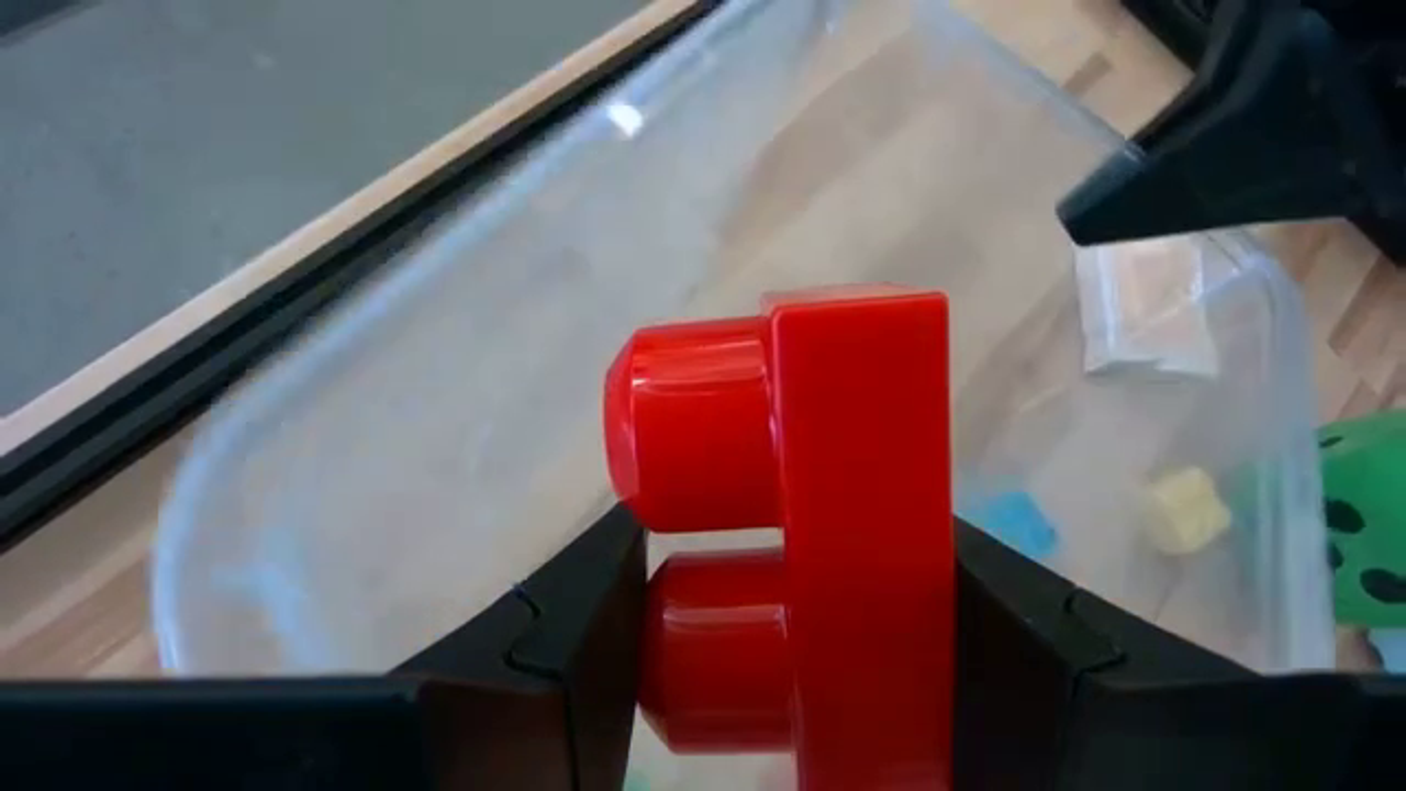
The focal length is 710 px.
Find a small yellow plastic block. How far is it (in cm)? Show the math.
Position in the image: (1189, 515)
Edges: (1164, 478), (1202, 547)
Span in pixels = √((1202 - 1164)² + (547 - 478)²) = 79 px
True span ≈ 3.6 cm
Distance = focal length · true span / span in pixels = 710 · 3.6 / 79 = 32.4 cm
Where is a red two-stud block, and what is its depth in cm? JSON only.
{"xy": [778, 407], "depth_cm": 7.6}
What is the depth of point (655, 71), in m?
0.364
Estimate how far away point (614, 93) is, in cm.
35.4
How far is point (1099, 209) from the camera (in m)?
0.226
